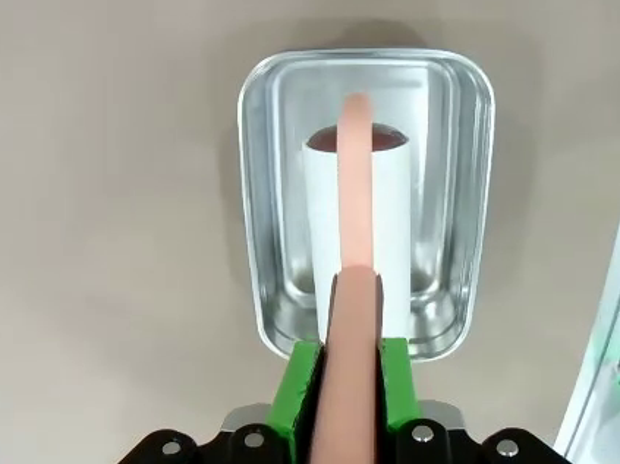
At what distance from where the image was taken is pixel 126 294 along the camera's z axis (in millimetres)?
375

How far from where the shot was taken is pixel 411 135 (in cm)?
31.0

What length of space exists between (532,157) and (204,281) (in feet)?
0.772

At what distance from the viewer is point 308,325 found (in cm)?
33.4

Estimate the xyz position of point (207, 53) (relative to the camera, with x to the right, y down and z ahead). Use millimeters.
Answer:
(-61, -105, 299)

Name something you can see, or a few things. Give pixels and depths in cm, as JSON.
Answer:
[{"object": "roll", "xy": [392, 221], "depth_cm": 20.5}]

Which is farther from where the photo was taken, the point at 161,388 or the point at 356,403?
the point at 161,388

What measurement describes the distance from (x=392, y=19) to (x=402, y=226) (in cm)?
14.2

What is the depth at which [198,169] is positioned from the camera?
1.084ft

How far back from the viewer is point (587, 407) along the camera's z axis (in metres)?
0.588

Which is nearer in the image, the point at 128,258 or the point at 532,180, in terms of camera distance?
the point at 532,180

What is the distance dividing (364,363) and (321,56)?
15.7 centimetres

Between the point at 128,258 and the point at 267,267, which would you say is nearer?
the point at 267,267

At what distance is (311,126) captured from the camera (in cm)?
31.4

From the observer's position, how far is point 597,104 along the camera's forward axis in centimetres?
29.6

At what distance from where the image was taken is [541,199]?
32.6 cm

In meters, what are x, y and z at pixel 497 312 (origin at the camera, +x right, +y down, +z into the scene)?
(0.135, 0.059, 0.365)

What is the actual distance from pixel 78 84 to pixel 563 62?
0.303 metres
